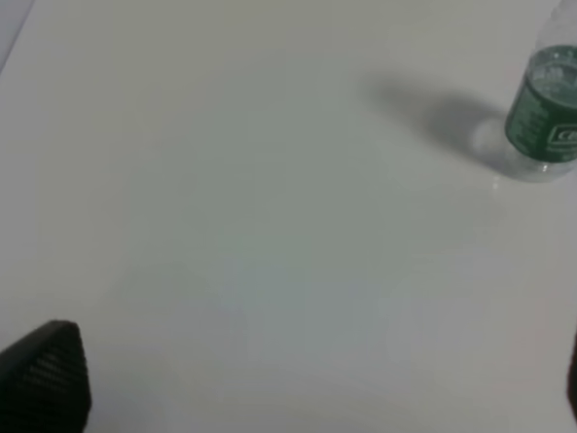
**Which is nearer to the camera, would you say: point <181, 375> or point <138, 248>?**
Point <181, 375>.

**What's the camera depth reading for point <18, 26>?**
546 millimetres.

**What's the 3D distance point <181, 375> to point <321, 49>?**
309 millimetres.

